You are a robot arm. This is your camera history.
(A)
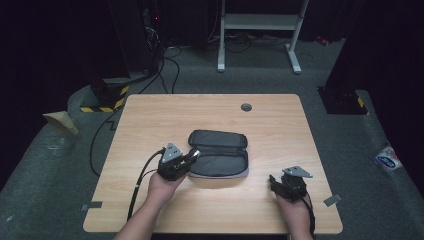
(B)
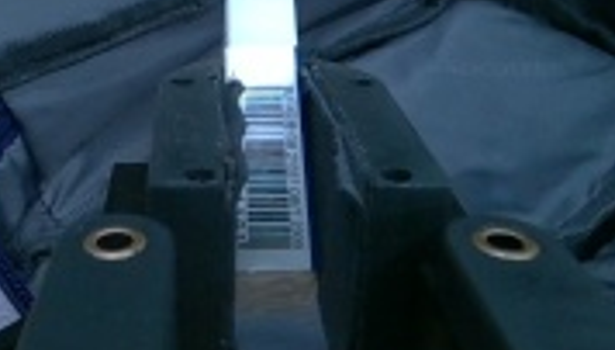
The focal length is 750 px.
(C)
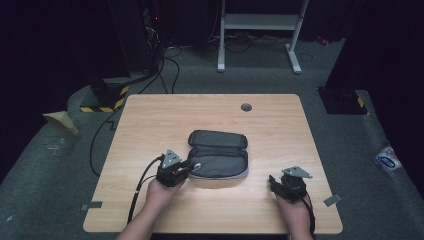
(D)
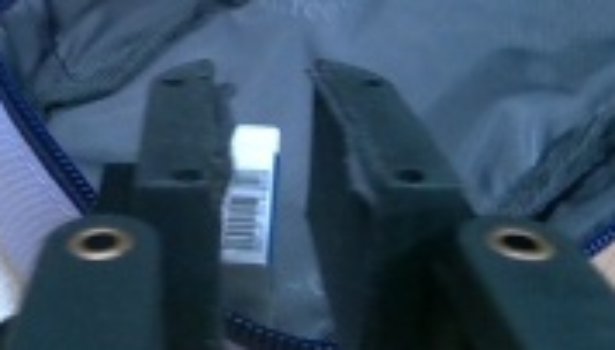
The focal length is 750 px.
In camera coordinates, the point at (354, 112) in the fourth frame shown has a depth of 92 millimeters.
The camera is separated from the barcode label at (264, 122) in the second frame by 106 millimeters.
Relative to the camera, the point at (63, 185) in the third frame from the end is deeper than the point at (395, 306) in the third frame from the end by 111 millimeters.
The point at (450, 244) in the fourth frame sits 76 millimeters from the camera.
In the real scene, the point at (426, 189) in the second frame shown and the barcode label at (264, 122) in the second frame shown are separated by 33 millimeters, point to point.
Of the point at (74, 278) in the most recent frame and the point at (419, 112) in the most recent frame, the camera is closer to the point at (74, 278) in the most recent frame.
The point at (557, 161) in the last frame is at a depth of 184 millimeters.
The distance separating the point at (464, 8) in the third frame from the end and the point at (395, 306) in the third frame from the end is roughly 209 millimeters.
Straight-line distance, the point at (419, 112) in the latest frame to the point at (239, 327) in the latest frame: 111 millimeters.
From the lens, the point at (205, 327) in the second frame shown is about 82 millimeters away.
